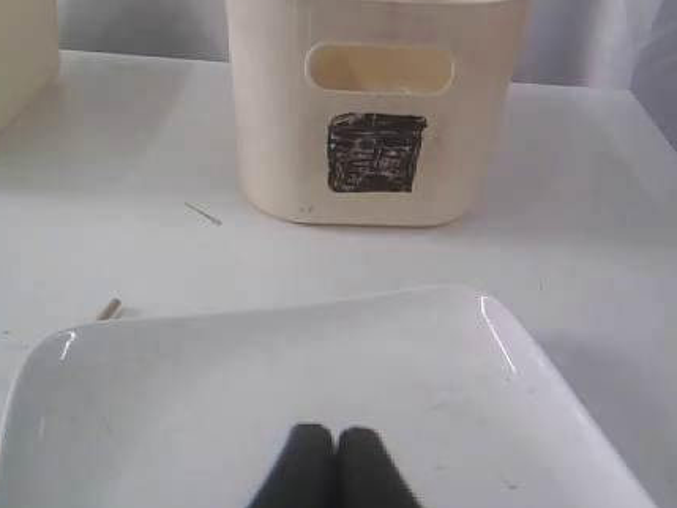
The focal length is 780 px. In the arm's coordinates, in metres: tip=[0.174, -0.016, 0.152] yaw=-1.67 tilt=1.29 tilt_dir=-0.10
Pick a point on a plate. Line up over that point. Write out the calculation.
Plate: at (226, 398)
Going straight down, the gripper lands: below the image
Gap right in the image ≈ -0.045 m
Gap up in the image ≈ 0.180 m
Image right, in the arm's axes = (cos(yaw), sin(yaw)) = (cos(-1.67), sin(-1.67)) = (-0.099, -0.995)
Image up, in the arm's axes = (-sin(yaw), cos(yaw)) = (0.995, -0.099)
Move = gap right × image right + gap up × image up = -0.045 × (-0.099, -0.995) + 0.180 × (0.995, -0.099) = (0.184, 0.027) m
New position = tip + move = (0.174, -0.016) + (0.184, 0.027) = (0.358, 0.011) m
Distance to move = √(0.184² + 0.027²) = 0.186 m
Lined up already (within 0.02 m)? 0.186 ≥ 0.02, so no
